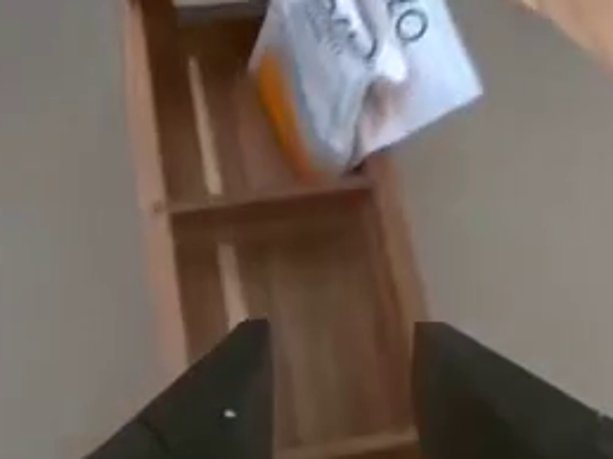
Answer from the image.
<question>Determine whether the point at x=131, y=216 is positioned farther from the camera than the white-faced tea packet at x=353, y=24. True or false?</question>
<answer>True</answer>
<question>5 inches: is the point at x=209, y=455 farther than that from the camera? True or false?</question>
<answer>False</answer>
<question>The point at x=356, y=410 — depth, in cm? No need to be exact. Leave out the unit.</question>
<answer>25</answer>
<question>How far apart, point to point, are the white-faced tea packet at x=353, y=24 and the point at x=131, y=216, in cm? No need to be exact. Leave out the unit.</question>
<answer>11</answer>
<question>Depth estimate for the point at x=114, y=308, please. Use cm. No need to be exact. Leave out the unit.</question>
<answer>27</answer>
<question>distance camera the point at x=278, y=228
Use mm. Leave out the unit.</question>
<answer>257</answer>
